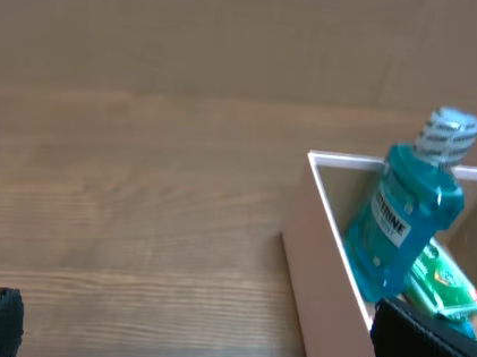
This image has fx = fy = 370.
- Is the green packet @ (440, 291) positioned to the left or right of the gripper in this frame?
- Right, no doubt.
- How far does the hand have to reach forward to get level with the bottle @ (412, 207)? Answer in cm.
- 16.1 centimetres along the approach axis.
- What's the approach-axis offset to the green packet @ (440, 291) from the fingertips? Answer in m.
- 0.170 metres more.
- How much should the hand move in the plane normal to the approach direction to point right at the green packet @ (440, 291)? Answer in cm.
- It's 21.1 centimetres to the right and 15.3 centimetres down in the gripper's frame.
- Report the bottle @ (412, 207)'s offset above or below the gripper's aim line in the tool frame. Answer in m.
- For the arm to point straight at the bottle @ (412, 207), its up/down shift in the end effector's frame is 0.064 metres down.
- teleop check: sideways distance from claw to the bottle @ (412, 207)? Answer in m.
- Something like 0.160 metres to the right.
